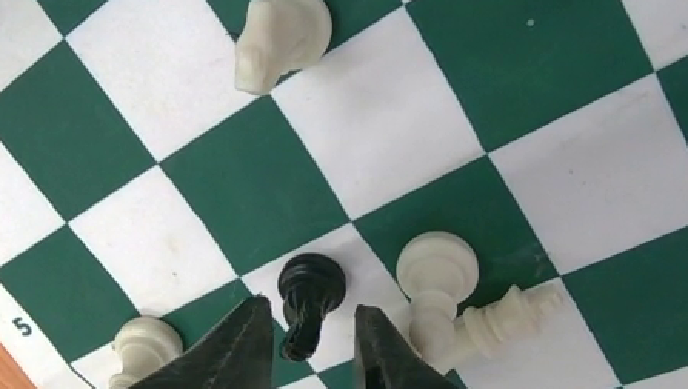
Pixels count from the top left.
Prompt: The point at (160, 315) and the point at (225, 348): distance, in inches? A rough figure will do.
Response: around 3in

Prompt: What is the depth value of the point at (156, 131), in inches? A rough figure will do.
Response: around 7in

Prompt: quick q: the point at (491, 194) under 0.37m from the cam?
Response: yes

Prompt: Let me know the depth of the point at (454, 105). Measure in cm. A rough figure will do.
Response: around 15cm

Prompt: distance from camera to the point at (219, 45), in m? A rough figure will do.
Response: around 0.15m

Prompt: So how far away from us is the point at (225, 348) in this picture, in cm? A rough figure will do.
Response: around 11cm

